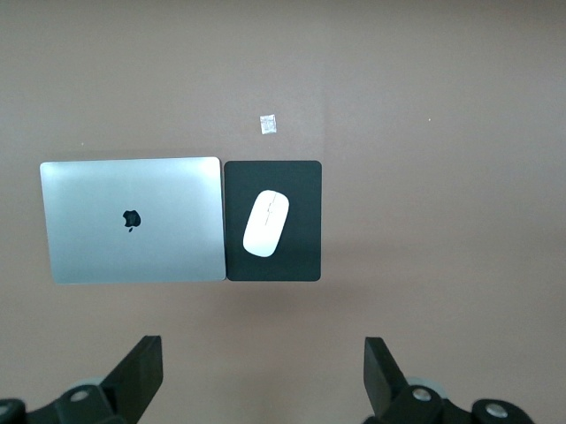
Longest side of the mouse — how long?
Answer: ~11.2 centimeters.
If you measured the laptop with a tape, what would you get along its longest side?
Answer: ~30.3 centimeters.
To grasp the mouse, what opening width is needed?
Answer: ~5.9 centimeters.
Can you estimate how wide the laptop actually is?
Answer: ~20.8 centimeters.
What depth does the camera see the mouse at?
Answer: ~56.4 centimeters.
